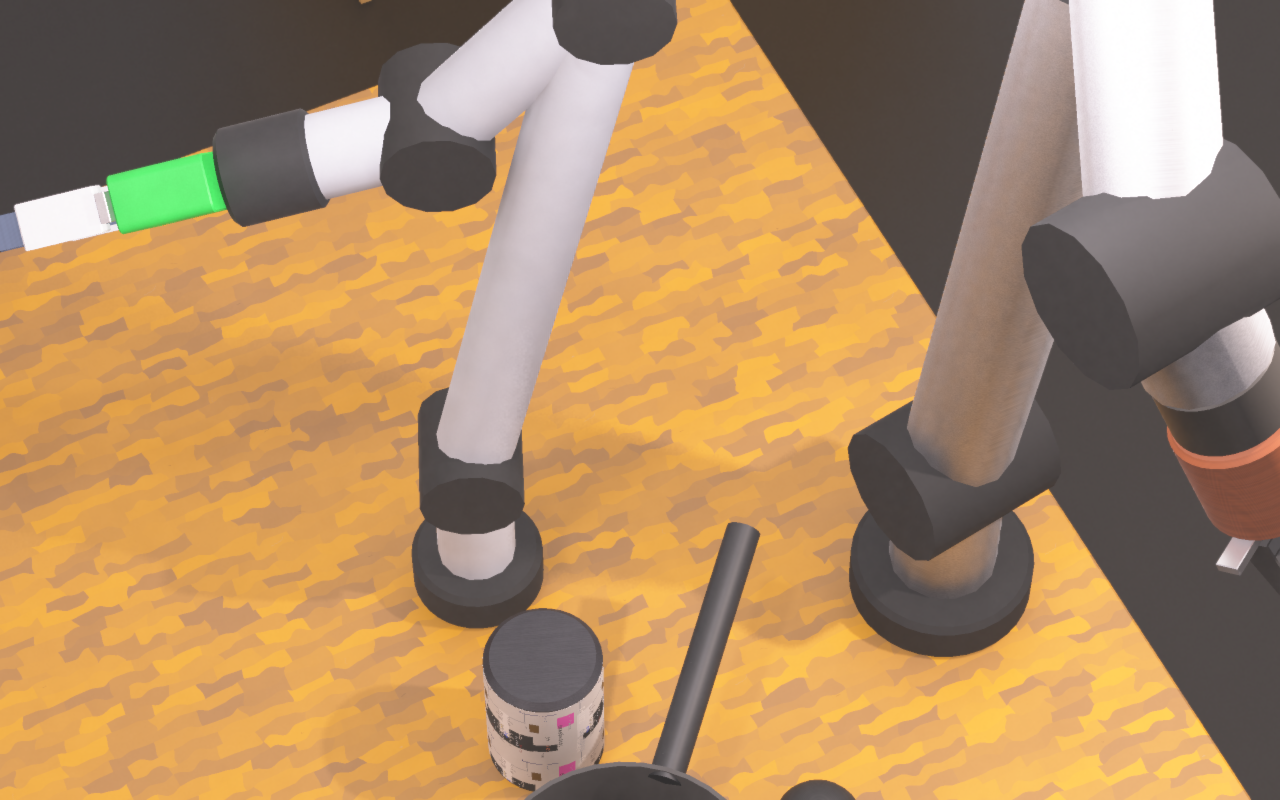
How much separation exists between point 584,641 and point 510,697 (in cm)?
5.9

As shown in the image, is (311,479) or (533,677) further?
(311,479)

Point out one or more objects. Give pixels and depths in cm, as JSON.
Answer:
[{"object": "can", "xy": [543, 696], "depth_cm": 229.3}]

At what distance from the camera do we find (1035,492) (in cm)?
234.8

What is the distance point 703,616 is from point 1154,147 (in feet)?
2.057

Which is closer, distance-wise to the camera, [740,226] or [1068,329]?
[1068,329]

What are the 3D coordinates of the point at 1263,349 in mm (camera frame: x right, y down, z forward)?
(304, -25, 1839)

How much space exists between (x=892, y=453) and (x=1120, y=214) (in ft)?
1.761

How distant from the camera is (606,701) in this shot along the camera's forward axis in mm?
2418

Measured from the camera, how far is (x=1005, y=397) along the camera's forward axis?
7.244ft

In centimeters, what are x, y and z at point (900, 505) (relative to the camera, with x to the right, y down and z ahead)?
(16.1, 6.5, 232.8)

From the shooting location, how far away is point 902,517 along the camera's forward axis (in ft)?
7.658

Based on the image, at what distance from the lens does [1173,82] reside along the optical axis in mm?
1789

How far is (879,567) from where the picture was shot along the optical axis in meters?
2.434

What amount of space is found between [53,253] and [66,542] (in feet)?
0.789

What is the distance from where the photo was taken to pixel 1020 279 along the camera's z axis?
208.8 centimetres

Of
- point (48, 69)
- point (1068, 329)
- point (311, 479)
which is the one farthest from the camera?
point (48, 69)

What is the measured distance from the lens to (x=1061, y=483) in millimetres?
3462
